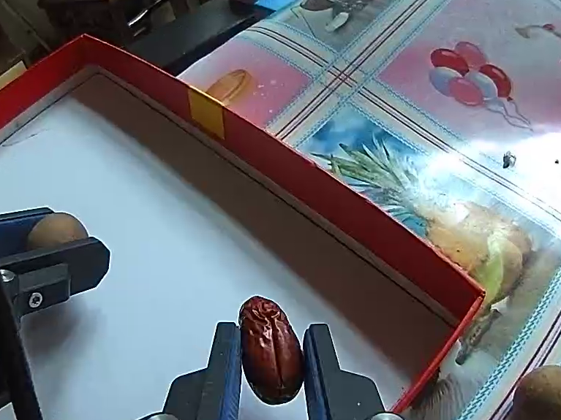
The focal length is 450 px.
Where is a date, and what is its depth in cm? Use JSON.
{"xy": [273, 361], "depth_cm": 11.3}
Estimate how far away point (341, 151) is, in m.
0.206
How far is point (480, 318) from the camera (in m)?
0.147
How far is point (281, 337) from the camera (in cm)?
11.7
